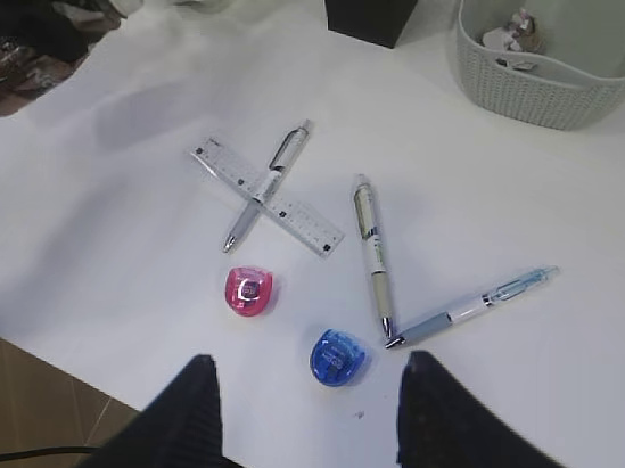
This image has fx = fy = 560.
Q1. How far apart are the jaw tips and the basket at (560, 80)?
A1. Looks like 38.7 cm.

